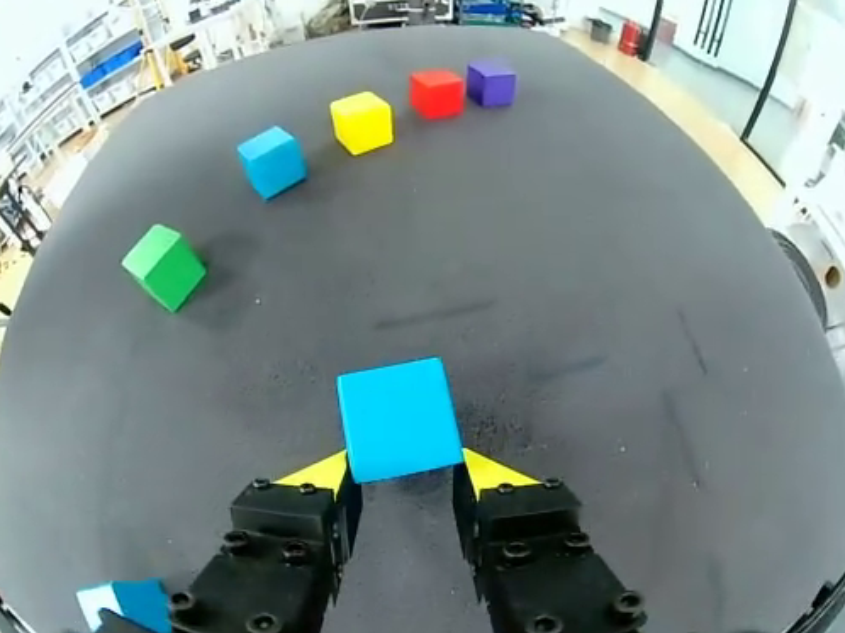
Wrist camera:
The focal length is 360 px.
<question>To widen the gap between the yellow cube near (x=362, y=116) and the green cube near (x=162, y=260), which way in the picture should the yellow cube near (x=362, y=116) be slid, left or right?</question>
<answer>right</answer>
<question>When passing the red cube near (x=436, y=90) over to the green cube near (x=162, y=260), does the object travel rightward in the photo?</question>
<answer>no</answer>
<question>If the true camera distance of the yellow cube near (x=362, y=116) were mistakenly recorded as the distance of the small solid blue cube near (x=399, y=421), would the recorded value for the small solid blue cube near (x=399, y=421) be too low or too high?</question>
<answer>too high</answer>
<question>If someone viewed this photo upside down, would the small solid blue cube near (x=399, y=421) look higher than the green cube near (x=162, y=260) to them?</question>
<answer>yes</answer>
